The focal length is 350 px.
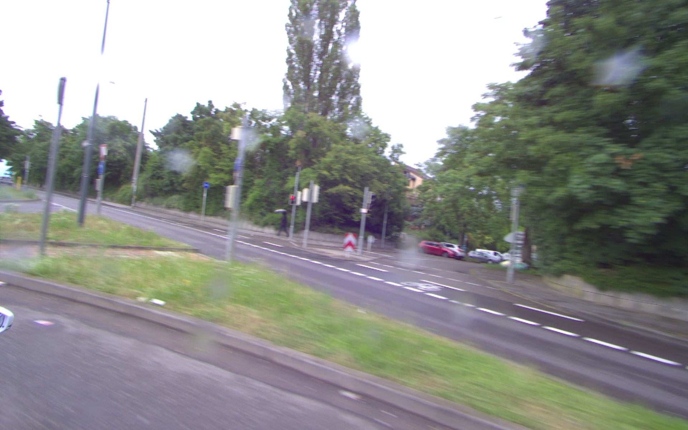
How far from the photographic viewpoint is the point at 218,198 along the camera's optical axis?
91.9 ft

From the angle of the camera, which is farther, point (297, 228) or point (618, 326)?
point (297, 228)

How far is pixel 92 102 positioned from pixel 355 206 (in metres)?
16.3

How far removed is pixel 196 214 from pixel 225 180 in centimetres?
652

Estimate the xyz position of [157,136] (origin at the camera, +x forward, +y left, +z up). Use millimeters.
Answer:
(34938, 18609, 8385)

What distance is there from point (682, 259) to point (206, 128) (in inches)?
1156

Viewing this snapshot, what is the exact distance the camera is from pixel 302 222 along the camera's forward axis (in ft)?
81.2

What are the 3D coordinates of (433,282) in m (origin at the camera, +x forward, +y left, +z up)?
(11.56, -2.87, -1.83)

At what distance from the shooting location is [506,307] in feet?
28.6

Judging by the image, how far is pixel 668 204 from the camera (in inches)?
335

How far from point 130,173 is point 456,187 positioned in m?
44.3

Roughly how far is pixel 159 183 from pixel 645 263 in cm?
3560

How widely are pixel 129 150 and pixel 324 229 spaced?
123 ft

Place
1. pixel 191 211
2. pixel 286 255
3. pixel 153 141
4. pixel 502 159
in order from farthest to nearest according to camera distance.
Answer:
pixel 153 141 > pixel 191 211 > pixel 286 255 > pixel 502 159

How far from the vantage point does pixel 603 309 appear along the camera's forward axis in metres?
10.0

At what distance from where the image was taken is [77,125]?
176 feet

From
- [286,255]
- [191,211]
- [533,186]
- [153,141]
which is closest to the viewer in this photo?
[533,186]

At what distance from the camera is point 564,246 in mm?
12470

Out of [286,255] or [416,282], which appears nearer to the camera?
[416,282]

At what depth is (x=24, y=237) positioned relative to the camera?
8.37 metres

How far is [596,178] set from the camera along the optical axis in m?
9.03

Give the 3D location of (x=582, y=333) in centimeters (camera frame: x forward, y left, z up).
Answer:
(700, -469, -207)
